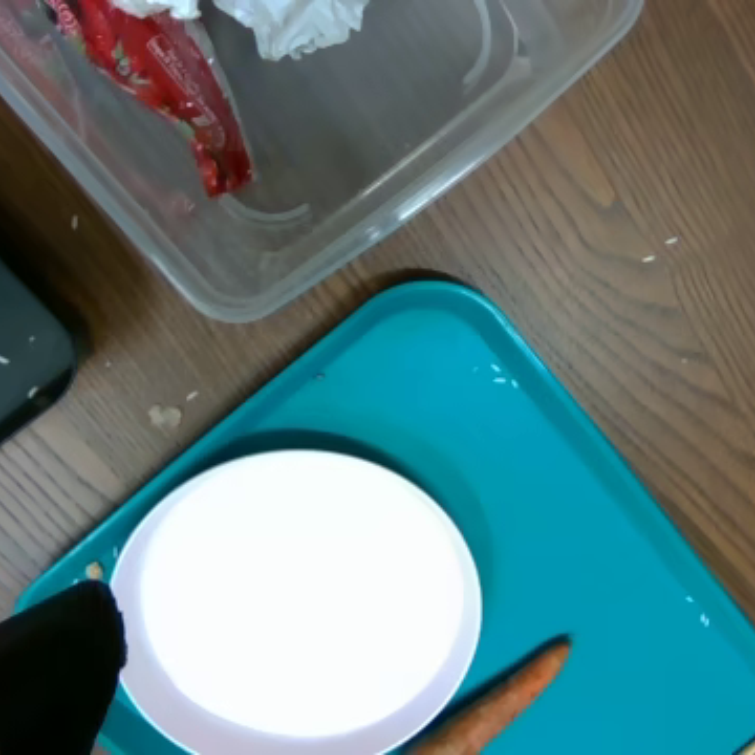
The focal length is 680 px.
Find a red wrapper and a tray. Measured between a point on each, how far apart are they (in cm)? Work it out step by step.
Red wrapper: at (164, 84), depth ≈ 26.2 cm
Tray: at (615, 504), depth ≈ 37.9 cm
Difference across the image ≈ 27.3 cm
Depth difference = 37.9 - 26.2 = 11.7 cm
Total distance = sqrt(difference across the image^2 + depth difference^2) = sqrt(27.3^2 + 11.7^2) = 29.7 cm
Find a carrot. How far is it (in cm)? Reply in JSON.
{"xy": [502, 699], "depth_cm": 38.2}
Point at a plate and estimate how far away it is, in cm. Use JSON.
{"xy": [296, 598], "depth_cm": 35.6}
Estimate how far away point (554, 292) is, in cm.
34.8
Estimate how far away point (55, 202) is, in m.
0.303
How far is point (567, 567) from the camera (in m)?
0.385
